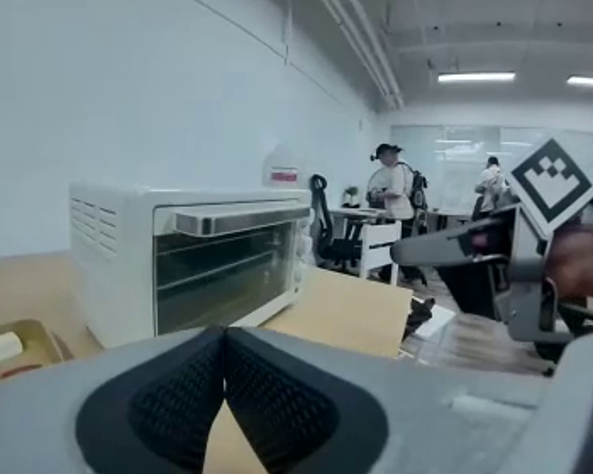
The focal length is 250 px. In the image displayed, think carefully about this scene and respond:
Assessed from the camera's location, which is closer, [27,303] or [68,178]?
[27,303]

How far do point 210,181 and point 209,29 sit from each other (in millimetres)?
982

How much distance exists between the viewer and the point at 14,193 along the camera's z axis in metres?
0.547

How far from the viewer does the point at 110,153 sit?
0.867m

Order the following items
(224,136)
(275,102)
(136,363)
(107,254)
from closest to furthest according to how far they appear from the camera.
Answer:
(136,363)
(107,254)
(224,136)
(275,102)

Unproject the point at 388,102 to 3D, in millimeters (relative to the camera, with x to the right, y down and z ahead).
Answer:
(1892, -2511, 4632)

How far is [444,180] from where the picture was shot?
4.832 metres

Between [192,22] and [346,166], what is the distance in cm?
277.4

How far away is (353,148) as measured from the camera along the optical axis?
146.33 inches

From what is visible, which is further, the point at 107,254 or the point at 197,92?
the point at 197,92

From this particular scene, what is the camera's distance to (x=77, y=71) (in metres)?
0.642

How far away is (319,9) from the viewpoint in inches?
96.31

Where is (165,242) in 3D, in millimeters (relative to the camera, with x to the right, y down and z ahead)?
(-159, 10, 287)

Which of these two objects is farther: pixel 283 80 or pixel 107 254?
pixel 283 80

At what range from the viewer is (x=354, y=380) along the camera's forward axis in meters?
0.077

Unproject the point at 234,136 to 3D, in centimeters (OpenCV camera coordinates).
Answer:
(-38.7, -66.6, 156.6)

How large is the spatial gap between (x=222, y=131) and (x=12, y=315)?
4.730 ft

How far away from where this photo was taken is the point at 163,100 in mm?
1046

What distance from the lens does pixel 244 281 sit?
46.1 centimetres

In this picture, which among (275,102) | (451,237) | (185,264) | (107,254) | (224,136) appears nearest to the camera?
(451,237)

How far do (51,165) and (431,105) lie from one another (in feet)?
19.742

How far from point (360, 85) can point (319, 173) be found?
2.187 metres

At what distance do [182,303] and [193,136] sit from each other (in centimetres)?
121.6
